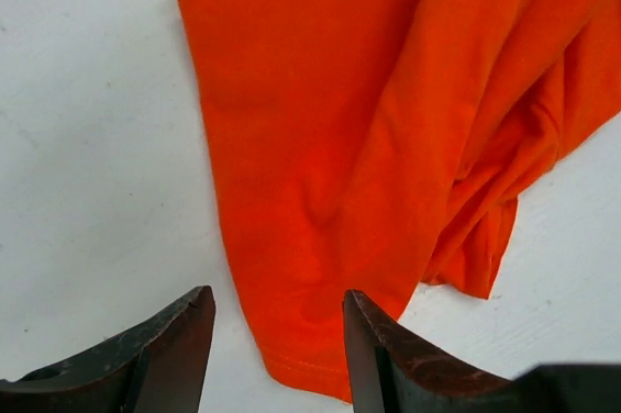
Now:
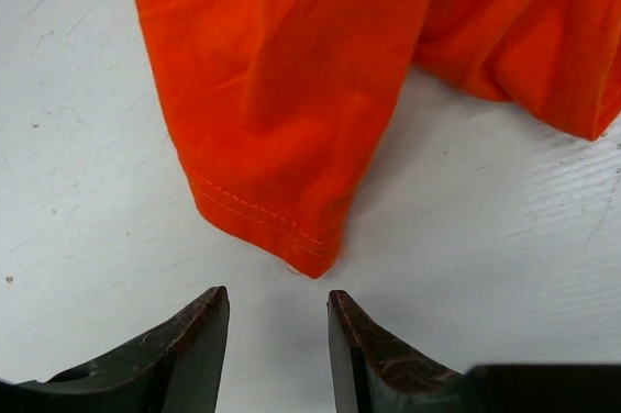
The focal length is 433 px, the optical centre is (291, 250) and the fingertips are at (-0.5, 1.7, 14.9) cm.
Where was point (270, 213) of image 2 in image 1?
[329, 369]
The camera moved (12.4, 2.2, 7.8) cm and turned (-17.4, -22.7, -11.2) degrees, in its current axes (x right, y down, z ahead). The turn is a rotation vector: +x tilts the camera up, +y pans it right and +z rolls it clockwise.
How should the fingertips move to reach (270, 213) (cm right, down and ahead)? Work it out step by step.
In image 1: (329, 369)
Lens distortion: small
Corrected for the turn = (329, 369) rotated by (17.4, 22.7, 11.2) degrees = (499, 263)
Parallax in x = 499 - 270 = 229 px
Pixels from centre = 499 - 291 = 208 px
Depth = (focal length · move right - pixels from centre · move ahead) / parallax = (433 · 12.4 - 208 · 7.8) / 229 = (5369.2 - 1622.4) / 229 = 3746.8 / 229 = 16.4 cm
Right of the camera = (x - centre x) · depth / focal length = (270 - 291) · 16.4 / 433 = -0.8 cm
Down from the camera = (y - centre y) · depth / focal length = (213 - 250) · 16.4 / 433 = -1.4 cm
Offset = (right, down, depth) - fingertips = (-0.8, -1.4, 16.4) - (-0.5, 1.7, 14.9) = (-0.3, -3.1, 1.5) cm
Between the fingers? no
